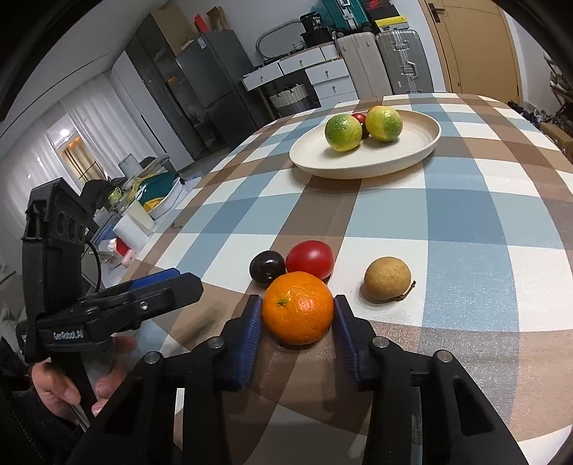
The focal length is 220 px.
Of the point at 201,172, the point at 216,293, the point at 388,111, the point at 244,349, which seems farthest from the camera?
the point at 201,172

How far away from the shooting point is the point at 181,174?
9.629 ft

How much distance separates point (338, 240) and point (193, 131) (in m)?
3.048

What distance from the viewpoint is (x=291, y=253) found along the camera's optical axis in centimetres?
14.5

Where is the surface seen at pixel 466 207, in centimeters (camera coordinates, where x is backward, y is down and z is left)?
(-13.8, -3.3, -13.8)

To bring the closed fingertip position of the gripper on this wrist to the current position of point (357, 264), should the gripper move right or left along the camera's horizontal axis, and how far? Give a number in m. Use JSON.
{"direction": "right", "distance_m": 0.041}

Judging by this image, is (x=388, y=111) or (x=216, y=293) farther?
(x=388, y=111)

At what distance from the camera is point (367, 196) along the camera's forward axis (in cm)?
19.3

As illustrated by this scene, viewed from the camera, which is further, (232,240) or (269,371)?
(232,240)

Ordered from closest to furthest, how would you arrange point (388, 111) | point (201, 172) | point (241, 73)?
point (388, 111) → point (241, 73) → point (201, 172)

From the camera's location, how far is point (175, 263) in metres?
0.252

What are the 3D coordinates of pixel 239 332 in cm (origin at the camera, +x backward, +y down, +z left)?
(-8.3, 3.5, 2.3)

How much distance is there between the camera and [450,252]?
0.122 metres

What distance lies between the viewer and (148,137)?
258.8 centimetres

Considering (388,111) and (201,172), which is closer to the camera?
(388,111)

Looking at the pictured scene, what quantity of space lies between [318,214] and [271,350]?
12.7 cm

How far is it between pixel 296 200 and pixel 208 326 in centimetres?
15.4

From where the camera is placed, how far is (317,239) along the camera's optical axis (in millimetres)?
181

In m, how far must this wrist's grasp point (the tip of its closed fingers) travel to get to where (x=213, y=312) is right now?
0.083

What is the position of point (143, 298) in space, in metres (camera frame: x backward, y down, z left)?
(-0.095, 0.027, 0.083)

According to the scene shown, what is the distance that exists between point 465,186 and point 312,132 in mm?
235

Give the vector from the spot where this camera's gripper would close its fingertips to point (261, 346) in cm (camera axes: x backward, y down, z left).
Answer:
(-0.4, 2.8, 2.4)

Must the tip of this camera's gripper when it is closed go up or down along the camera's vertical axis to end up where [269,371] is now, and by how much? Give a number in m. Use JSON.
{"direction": "down", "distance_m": 0.039}

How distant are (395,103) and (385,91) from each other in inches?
55.37

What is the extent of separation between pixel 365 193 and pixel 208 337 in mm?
187

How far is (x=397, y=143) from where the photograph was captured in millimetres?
233

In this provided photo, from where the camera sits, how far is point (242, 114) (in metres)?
1.891
